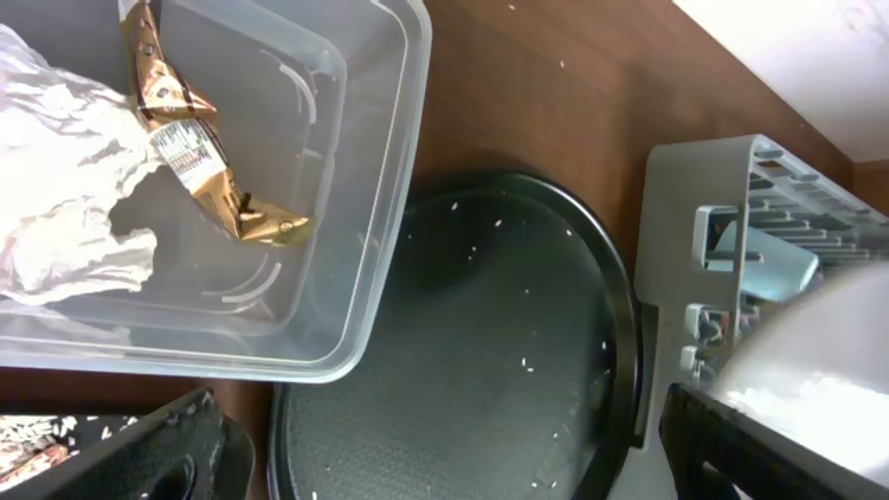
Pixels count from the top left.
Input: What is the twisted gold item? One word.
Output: Wrapper
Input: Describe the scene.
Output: A clear plastic container holding a crumpled white napkin and a twisted gold wrapper sits at the upper left of a brown surface. Beside it is a round black tray scattered with small white bits, and a light grey rack holding a few items is on the right. Dark gripper fingers show at the bottom edge.
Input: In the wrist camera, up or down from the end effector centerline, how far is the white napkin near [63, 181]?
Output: 1.3 centimeters up.
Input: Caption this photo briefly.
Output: Gripper above a cluttered brown table
